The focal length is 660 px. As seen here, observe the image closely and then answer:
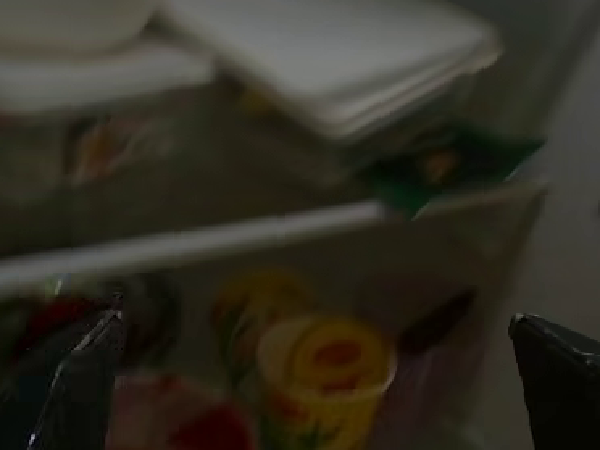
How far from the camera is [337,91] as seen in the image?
1.107 feet

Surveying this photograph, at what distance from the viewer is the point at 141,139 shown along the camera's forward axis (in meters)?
0.348

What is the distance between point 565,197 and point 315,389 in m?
0.216

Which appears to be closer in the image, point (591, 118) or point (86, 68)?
point (86, 68)

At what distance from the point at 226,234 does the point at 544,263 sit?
264 mm

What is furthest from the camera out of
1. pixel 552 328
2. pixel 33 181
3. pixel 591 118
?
pixel 591 118

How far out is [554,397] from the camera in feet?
0.302

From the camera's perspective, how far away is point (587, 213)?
448 millimetres

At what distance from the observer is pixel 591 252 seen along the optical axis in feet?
1.477

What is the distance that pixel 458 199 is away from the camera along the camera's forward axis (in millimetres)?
401

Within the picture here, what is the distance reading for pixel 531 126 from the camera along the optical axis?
18.28 inches

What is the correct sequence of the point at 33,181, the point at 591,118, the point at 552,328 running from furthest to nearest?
the point at 591,118
the point at 33,181
the point at 552,328

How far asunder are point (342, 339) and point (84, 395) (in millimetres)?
360

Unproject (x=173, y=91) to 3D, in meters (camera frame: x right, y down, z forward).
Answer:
(-0.067, -0.070, 0.349)

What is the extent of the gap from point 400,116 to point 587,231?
0.172m

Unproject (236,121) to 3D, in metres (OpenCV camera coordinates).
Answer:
(-0.037, -0.059, 0.382)

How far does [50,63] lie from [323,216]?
153 mm

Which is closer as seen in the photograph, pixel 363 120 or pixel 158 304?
pixel 363 120

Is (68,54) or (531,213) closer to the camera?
(68,54)

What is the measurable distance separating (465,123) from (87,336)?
39.8cm

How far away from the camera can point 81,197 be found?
330mm

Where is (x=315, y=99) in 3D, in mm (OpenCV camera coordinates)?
(7, -62, 331)

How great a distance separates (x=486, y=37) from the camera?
1.331ft
